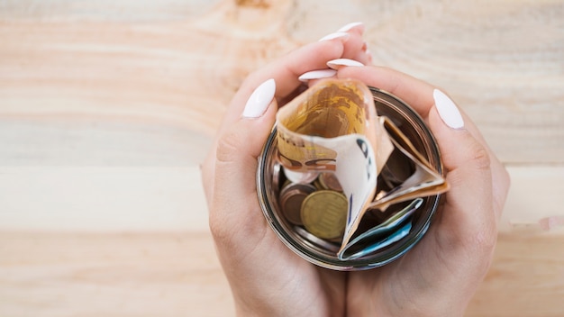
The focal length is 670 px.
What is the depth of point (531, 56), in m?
0.414
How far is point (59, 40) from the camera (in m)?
0.431
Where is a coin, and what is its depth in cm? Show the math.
Position in the image: (324, 213)
Edge pixels: (322, 190), (327, 238)
Apparent size = sqrt((327 - 322)^2 + (238 - 190)^2) = 48 px
Real size ≈ 2.4 cm
Depth = focal length * real size / apparent size = 670 * 2.4 / 48 = 33.5 cm
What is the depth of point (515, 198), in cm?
40.3
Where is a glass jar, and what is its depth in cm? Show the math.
Position in the image: (323, 248)
Edge pixels: (278, 237), (435, 145)
Apparent size = sqrt((435 - 278)^2 + (237 - 145)^2) = 182 px
Real size ≈ 7.9 cm
Depth = focal length * real size / apparent size = 670 * 7.9 / 182 = 29.1 cm
